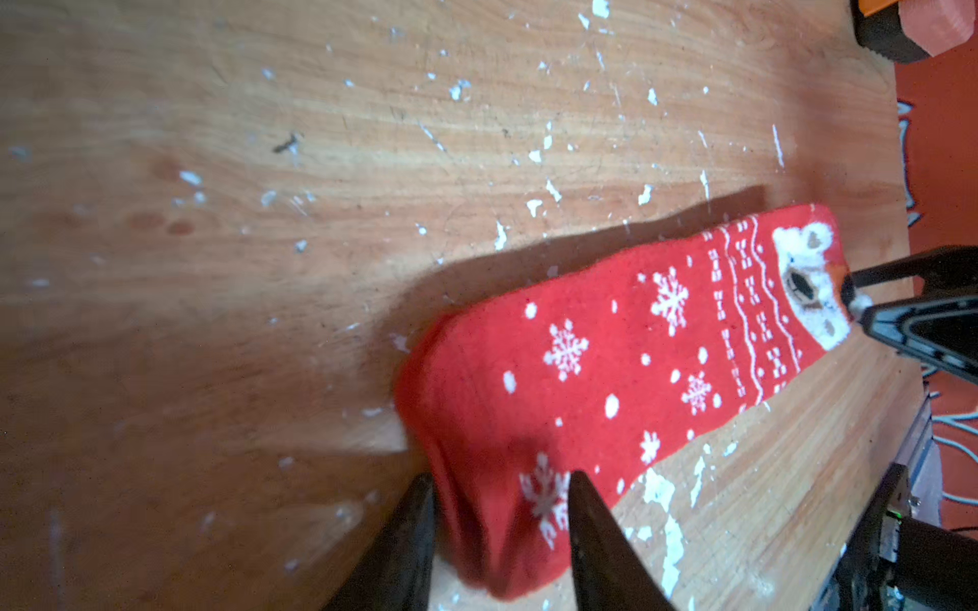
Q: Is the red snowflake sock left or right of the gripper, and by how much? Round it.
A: Right 4 cm.
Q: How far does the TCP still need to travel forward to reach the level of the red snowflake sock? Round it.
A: About 3 cm.
